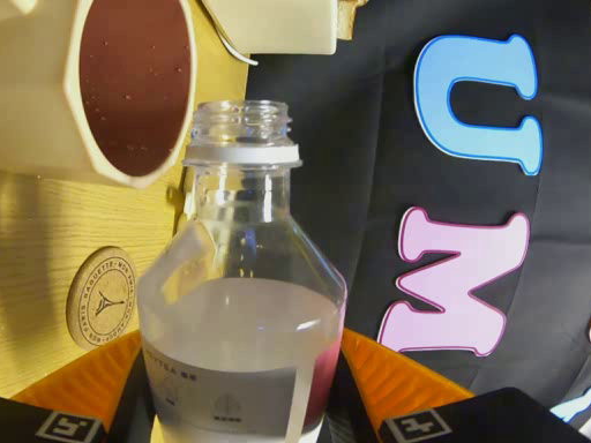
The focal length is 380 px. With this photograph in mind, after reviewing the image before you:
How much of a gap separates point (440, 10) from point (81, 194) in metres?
0.784

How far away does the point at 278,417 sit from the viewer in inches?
3.91

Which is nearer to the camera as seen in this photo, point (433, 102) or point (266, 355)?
point (266, 355)

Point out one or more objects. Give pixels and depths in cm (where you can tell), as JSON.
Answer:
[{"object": "round cork coaster", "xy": [101, 299], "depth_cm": 21.9}, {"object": "cream octagonal cup", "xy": [43, 69], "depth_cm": 5.3}, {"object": "clear uncapped bottle", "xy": [239, 295]}]

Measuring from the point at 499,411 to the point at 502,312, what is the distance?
0.744 metres

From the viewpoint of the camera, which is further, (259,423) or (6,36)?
(259,423)

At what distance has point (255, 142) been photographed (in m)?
0.096

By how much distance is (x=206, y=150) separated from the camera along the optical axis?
94 mm

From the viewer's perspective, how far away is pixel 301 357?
9.7 cm

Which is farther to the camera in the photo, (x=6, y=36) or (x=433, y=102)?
(x=433, y=102)

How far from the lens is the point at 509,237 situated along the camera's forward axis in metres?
0.675

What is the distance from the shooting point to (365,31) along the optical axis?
64.7 centimetres

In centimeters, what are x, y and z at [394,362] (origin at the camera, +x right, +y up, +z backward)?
(3.4, -5.5, -11.7)

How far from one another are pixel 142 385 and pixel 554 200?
828mm

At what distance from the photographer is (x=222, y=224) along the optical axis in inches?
4.00

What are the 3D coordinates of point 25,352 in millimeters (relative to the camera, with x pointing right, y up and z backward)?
(-135, -86, -150)

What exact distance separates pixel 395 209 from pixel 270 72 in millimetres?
375

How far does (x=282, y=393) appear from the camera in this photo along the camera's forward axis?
0.318 ft
